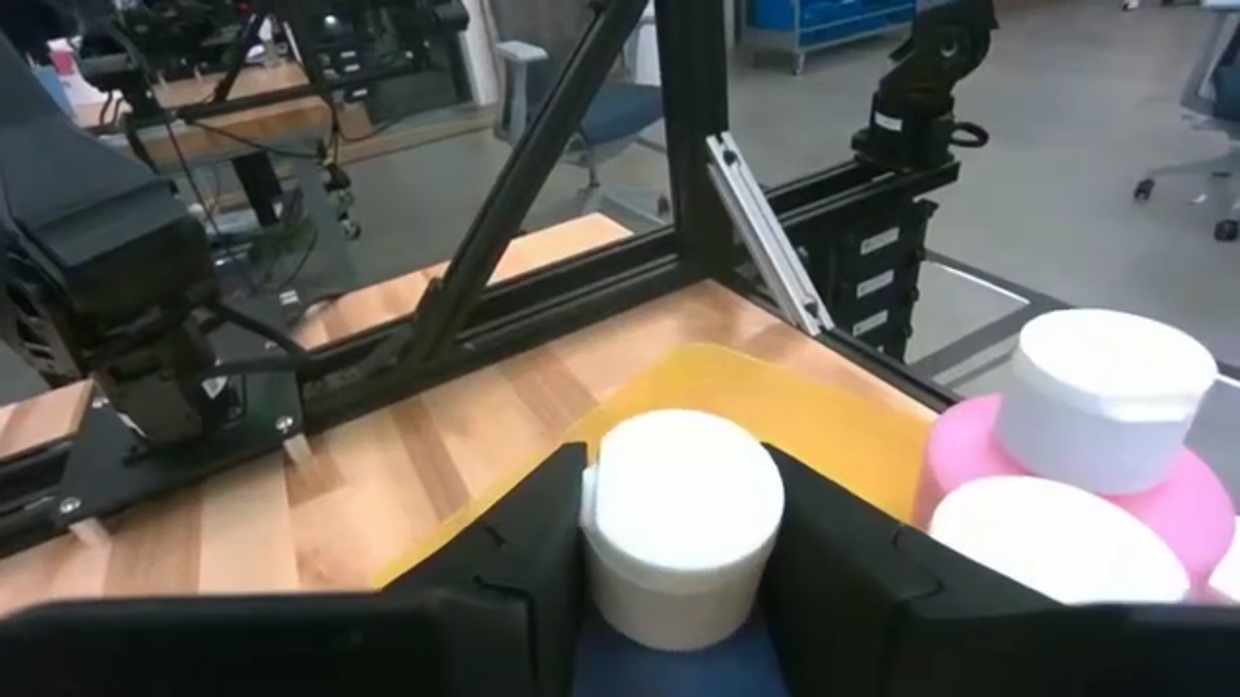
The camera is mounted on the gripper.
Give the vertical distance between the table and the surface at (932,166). 2.1 cm
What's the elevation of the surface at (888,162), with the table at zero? 2.5 cm
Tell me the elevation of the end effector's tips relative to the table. 16.0 cm
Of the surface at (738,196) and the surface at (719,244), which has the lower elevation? the surface at (719,244)
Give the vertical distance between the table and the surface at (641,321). 0.0 cm
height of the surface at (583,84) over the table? 15.7 cm
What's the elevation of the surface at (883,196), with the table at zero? 1.5 cm
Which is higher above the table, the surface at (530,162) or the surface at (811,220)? the surface at (530,162)
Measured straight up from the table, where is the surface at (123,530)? 0.0 cm
